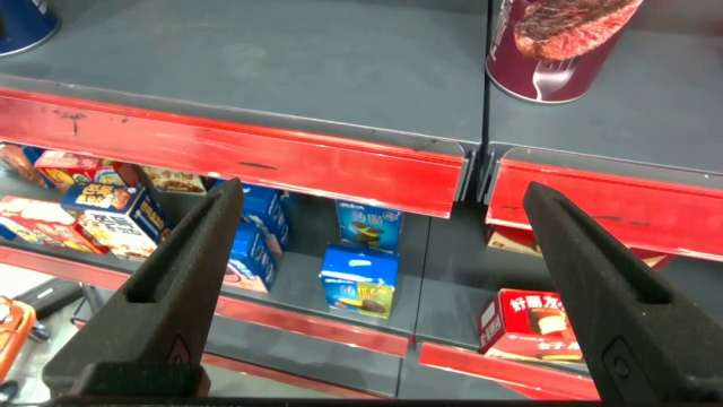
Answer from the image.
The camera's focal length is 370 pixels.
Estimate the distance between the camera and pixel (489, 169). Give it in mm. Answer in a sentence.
The distance from the camera to pixel (489, 169) is 202 millimetres.
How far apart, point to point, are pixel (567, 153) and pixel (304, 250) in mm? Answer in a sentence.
The distance of pixel (567, 153) from pixel (304, 250) is about 468 millimetres.
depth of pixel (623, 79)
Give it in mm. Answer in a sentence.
The depth of pixel (623, 79) is 224 millimetres.
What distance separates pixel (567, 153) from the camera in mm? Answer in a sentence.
By my estimate, pixel (567, 153) is 193 millimetres from the camera.
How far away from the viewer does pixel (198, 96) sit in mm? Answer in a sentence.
The image puts pixel (198, 96) at a depth of 237 millimetres.
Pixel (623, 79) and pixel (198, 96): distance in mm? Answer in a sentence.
The distance from pixel (623, 79) to pixel (198, 96) is 266 millimetres.
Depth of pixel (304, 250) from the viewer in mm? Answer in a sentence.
Pixel (304, 250) has a depth from the camera of 603 millimetres.
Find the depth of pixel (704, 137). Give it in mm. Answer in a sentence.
Pixel (704, 137) lies at roughly 197 millimetres from the camera.
